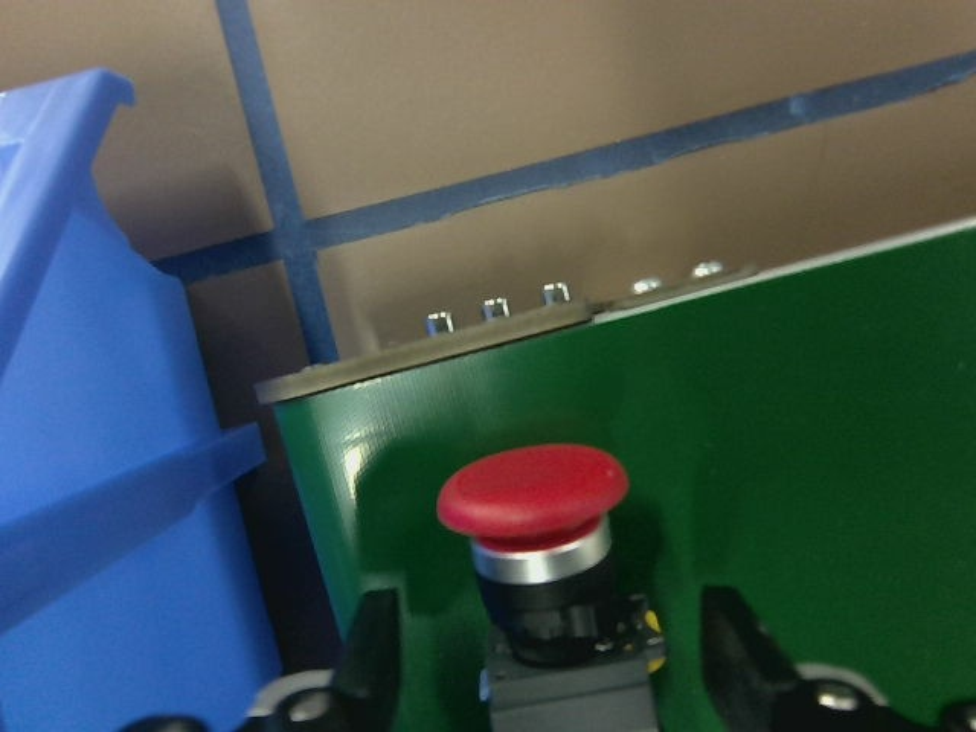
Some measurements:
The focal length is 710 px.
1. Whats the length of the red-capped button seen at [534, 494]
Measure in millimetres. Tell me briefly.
The maximum extent of the red-capped button seen at [534, 494] is roughly 42 millimetres.
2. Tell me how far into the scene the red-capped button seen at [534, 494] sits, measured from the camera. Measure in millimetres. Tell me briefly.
The camera is separated from the red-capped button seen at [534, 494] by 150 millimetres.
